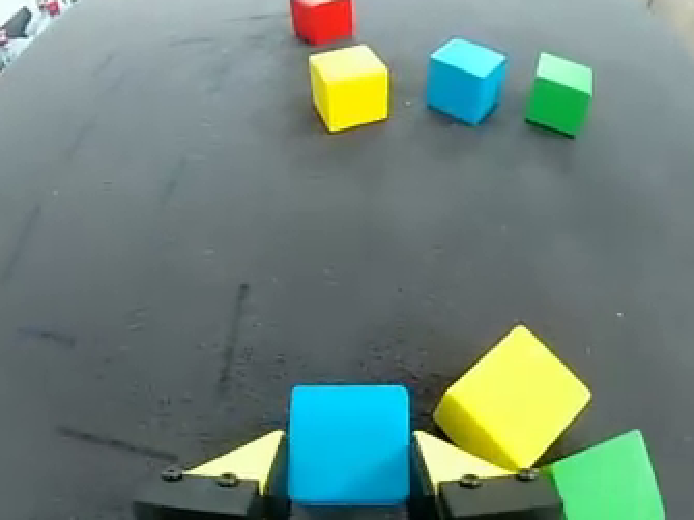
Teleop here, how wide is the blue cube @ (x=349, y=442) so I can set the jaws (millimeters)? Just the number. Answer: 29
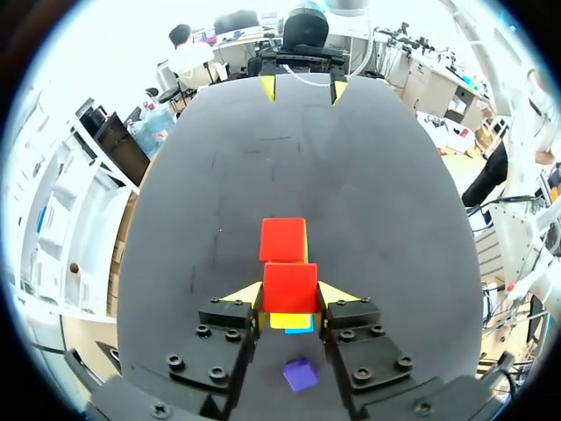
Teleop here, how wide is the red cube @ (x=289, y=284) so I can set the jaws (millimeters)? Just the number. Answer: 32
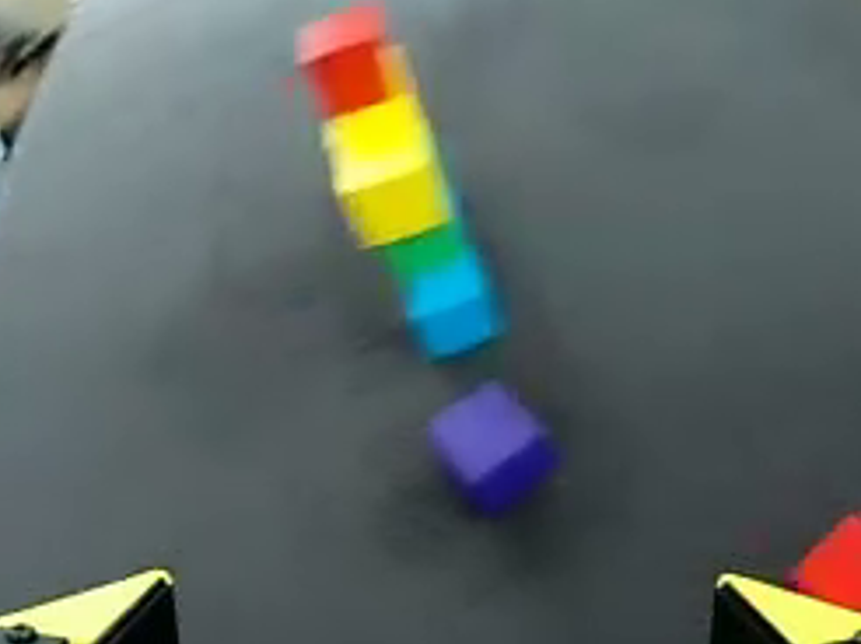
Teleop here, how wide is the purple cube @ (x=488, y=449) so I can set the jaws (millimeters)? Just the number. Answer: 42
